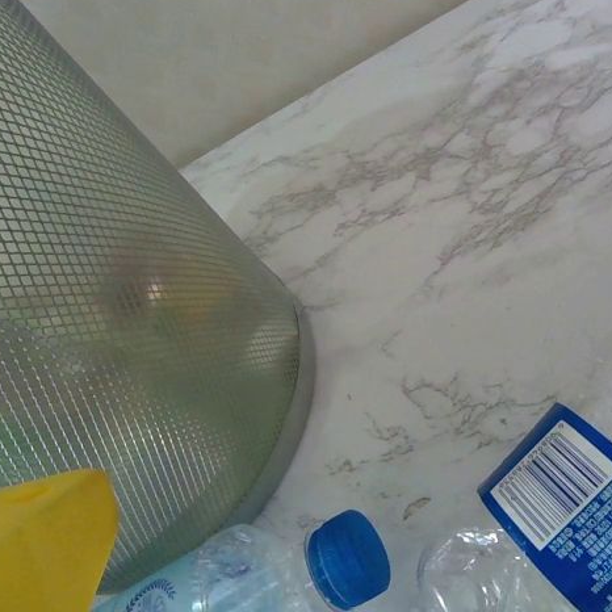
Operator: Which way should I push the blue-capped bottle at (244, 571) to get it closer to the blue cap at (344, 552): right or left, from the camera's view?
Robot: Right
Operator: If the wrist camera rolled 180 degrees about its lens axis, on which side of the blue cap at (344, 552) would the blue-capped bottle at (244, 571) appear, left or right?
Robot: Right
